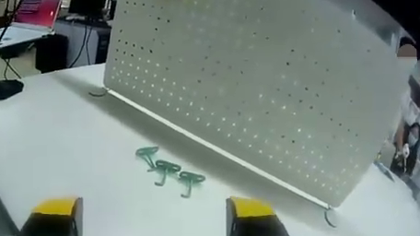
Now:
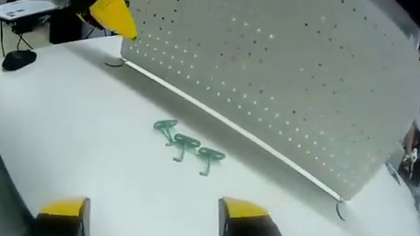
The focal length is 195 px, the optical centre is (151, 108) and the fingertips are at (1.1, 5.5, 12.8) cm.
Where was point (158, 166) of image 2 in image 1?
[141, 191]
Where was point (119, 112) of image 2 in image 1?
[102, 141]
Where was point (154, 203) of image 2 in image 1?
[137, 225]
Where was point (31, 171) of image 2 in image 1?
[21, 195]
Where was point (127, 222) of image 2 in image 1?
out of view
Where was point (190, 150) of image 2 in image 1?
[171, 175]
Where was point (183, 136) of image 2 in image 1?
[164, 162]
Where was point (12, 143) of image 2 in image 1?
[2, 169]
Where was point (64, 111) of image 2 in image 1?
[50, 140]
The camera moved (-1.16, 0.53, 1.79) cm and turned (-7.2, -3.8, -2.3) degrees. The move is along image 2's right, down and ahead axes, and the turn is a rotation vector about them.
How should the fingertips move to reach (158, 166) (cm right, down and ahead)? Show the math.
Match in image 1: (141, 191)
Lens distortion: small
With the camera's turn undone = (141, 191) rotated by (7.2, 3.8, 2.3) degrees = (151, 163)
Shift in x = 151 - 158 = -7 px, too small to triangulate
Depth by eye: about 27.0 cm
Right of the camera: about 1.0 cm
Down from the camera: about 8.3 cm
Offset = (right, down, depth) - fingertips = (1.0, 8.3, 27.0) - (1.1, 5.5, 12.8) = (-0.1, 2.8, 14.2) cm
Between the fingers? no
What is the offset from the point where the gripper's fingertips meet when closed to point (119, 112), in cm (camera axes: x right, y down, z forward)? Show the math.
Match in image 1: (102, 141)
Lens distortion: small
With the camera's turn undone = (102, 141) rotated by (7.2, 3.8, 2.3) degrees = (115, 114)
Shift in x = 115 - 119 = -4 px, too small to triangulate
Depth by eye: about 35.0 cm
Right of the camera: about -5.9 cm
Down from the camera: about 0.8 cm
Offset = (right, down, depth) - fingertips = (-5.9, 0.8, 35.0) - (1.1, 5.5, 12.8) = (-7.0, -4.7, 22.2) cm
Between the fingers? no
